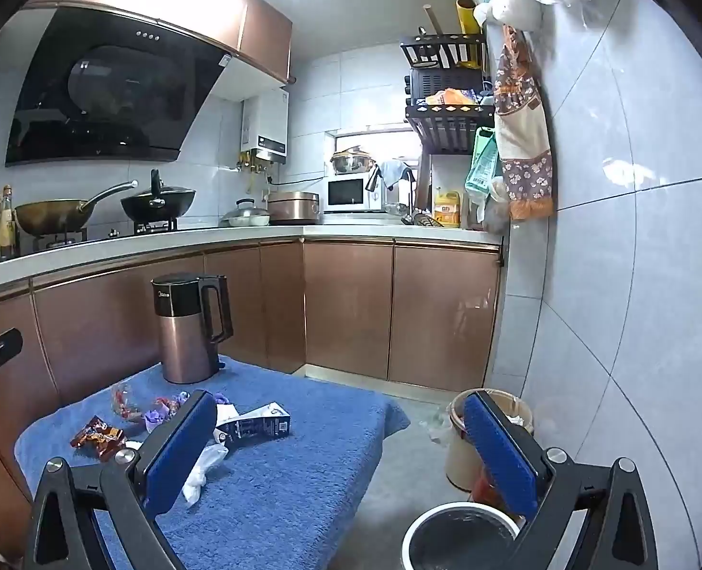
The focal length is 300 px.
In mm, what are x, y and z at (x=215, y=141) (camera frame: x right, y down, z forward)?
(-780, -860, 1446)

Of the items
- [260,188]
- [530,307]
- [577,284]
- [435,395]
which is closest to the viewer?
[577,284]

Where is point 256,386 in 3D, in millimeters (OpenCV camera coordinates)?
(-208, 220, 595)

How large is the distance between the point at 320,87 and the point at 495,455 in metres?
2.282

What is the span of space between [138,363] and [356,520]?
2.558ft

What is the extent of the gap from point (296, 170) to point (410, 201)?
0.843 meters

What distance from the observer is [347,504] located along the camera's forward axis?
31.3cm

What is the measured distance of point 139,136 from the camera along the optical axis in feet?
2.998

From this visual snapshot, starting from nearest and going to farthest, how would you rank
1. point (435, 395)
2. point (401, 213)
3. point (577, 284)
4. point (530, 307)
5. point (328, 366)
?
point (577, 284), point (530, 307), point (435, 395), point (328, 366), point (401, 213)

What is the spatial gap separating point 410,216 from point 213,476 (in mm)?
1437

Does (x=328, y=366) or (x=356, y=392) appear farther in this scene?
(x=328, y=366)

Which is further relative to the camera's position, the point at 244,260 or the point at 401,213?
the point at 401,213

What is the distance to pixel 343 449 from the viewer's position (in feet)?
1.335

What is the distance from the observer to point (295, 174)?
1948 mm

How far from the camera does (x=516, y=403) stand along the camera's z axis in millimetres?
814

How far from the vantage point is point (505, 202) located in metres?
0.789

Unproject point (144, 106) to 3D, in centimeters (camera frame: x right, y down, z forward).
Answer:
(-82.8, -76.1, 81.5)

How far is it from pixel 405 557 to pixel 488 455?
48.9cm

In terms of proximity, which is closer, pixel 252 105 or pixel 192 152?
pixel 192 152

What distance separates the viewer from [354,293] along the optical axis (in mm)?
1344

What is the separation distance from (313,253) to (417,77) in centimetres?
101.8

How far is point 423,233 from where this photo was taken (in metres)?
1.171

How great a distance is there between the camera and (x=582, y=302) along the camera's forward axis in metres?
0.508
